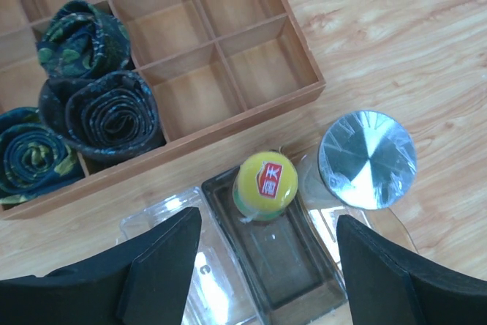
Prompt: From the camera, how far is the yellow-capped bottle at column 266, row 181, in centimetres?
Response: I'd estimate 17.0 centimetres.

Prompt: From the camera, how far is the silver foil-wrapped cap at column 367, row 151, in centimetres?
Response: I'd estimate 21.3 centimetres.

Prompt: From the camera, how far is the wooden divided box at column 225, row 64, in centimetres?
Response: I'd estimate 32.8 centimetres.

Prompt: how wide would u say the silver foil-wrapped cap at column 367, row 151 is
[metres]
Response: Looks like 0.066 metres.

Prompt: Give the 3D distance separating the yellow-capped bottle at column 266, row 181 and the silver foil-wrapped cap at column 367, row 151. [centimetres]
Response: My estimate is 8.3 centimetres.

